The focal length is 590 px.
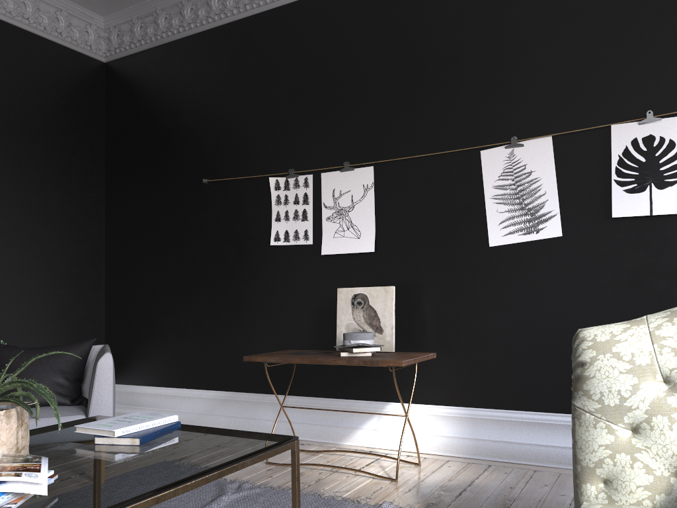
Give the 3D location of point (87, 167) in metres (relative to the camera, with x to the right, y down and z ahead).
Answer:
(-2.42, -0.95, 5.66)

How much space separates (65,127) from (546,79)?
13.9ft

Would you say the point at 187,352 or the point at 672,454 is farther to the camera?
the point at 187,352

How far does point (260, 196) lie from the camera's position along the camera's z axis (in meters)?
4.88

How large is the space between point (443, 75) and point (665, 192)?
1649 millimetres

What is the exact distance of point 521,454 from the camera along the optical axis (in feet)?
12.2

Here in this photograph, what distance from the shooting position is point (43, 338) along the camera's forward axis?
204 inches

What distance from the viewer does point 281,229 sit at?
15.6ft

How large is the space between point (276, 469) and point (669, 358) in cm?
261

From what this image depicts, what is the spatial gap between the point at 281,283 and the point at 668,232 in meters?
2.74

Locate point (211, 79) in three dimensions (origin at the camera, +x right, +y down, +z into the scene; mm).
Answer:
(-1130, -1657, 5205)

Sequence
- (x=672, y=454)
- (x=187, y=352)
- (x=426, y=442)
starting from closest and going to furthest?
(x=672, y=454)
(x=426, y=442)
(x=187, y=352)

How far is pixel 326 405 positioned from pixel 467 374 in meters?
1.14

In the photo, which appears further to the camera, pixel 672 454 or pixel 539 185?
pixel 539 185

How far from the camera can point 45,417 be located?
329cm

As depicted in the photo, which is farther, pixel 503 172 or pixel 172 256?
pixel 172 256

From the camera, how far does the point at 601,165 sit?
362cm

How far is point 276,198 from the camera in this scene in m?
4.79

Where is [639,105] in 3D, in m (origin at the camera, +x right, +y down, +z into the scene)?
(1.81, -0.96, 3.53)

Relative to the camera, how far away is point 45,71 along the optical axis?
17.5ft

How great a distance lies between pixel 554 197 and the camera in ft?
12.3

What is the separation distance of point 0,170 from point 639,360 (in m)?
4.99

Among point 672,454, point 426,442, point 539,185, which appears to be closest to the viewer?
point 672,454
